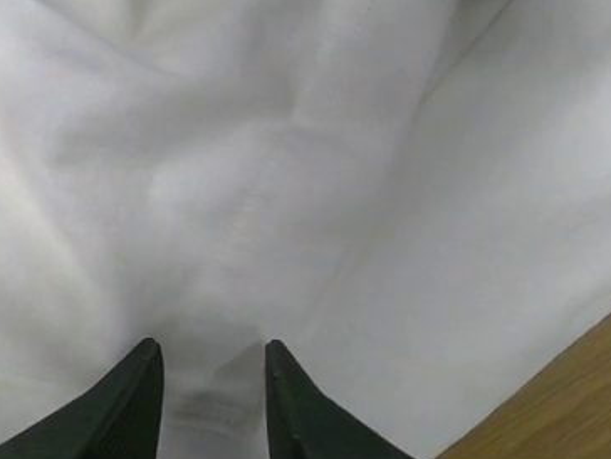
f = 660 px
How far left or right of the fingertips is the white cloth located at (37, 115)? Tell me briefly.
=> Roughly 1.4 inches left.
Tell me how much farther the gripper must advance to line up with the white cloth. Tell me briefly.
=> Close to 1.3 inches.
